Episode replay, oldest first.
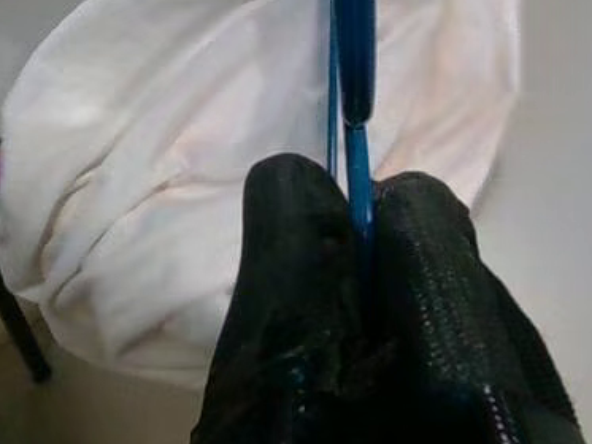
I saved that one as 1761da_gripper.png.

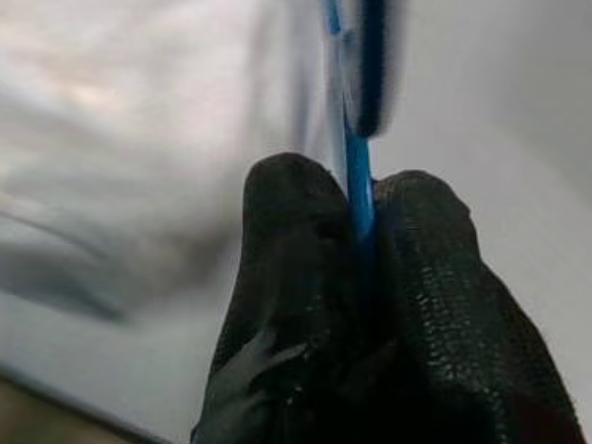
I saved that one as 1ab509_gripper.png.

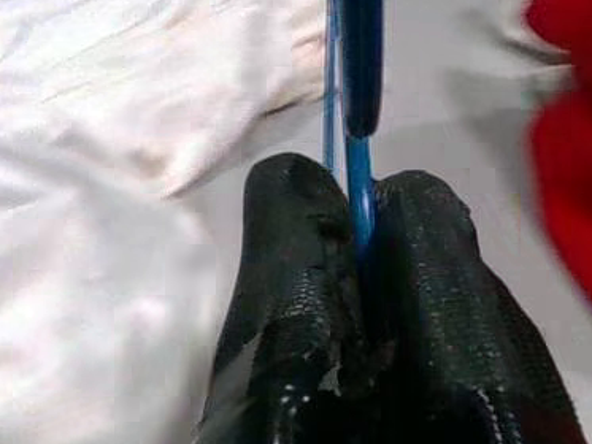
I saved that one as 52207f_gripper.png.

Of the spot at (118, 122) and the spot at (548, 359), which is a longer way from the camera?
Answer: The spot at (118, 122).
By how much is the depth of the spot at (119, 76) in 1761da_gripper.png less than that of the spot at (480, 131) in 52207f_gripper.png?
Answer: 11.2 centimeters.
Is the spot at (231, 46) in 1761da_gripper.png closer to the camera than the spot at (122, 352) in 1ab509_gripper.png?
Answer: No.
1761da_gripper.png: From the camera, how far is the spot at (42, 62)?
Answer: 24.1 centimeters.
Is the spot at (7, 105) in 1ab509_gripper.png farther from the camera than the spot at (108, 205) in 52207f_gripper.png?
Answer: No.
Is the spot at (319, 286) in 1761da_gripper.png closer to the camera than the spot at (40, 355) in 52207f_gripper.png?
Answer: Yes.
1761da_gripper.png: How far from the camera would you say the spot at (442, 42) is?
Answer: 24.8 centimeters.
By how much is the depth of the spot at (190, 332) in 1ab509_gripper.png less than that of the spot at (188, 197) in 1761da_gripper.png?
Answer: 3.4 centimeters.
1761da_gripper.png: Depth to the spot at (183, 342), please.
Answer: 19.9 centimeters.
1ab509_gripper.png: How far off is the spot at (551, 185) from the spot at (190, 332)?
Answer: 14.3 centimeters.
